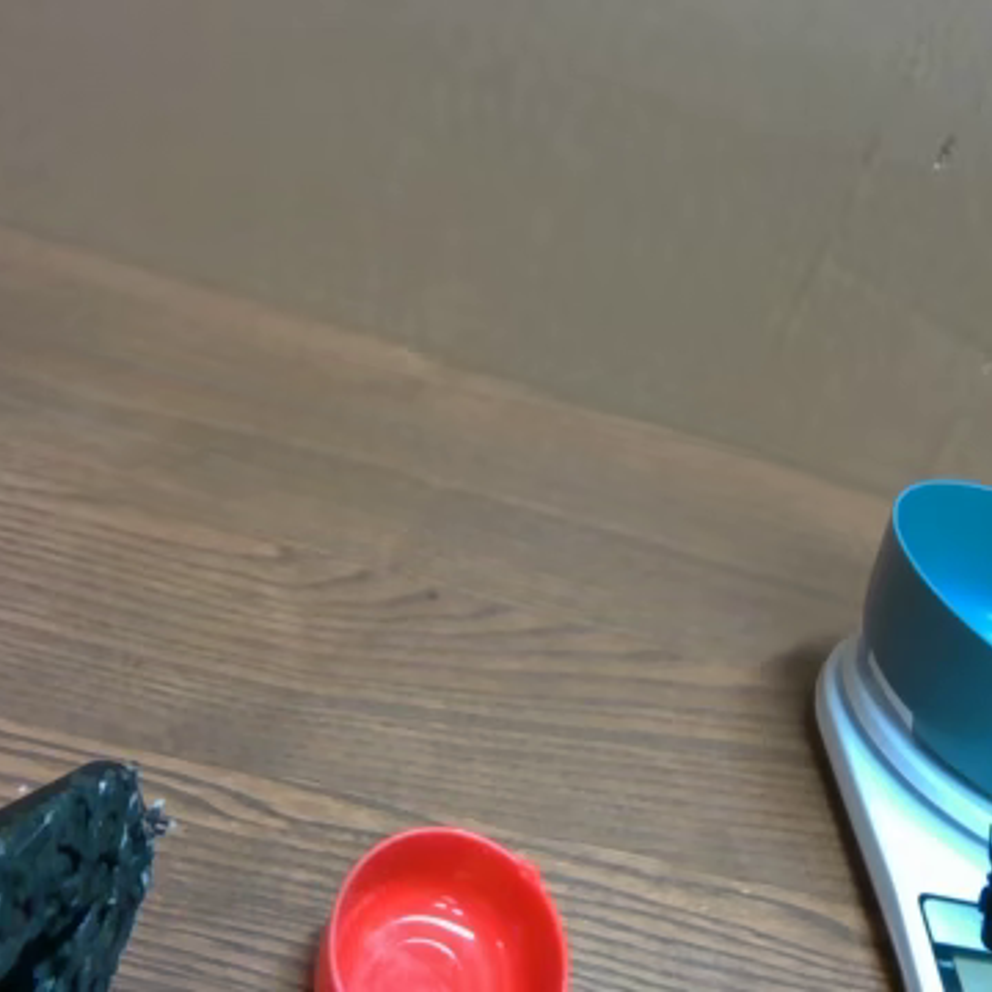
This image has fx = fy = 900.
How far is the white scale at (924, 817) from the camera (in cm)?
34.1
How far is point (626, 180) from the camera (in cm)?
55.5
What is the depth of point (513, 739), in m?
0.335
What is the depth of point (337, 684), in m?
0.330
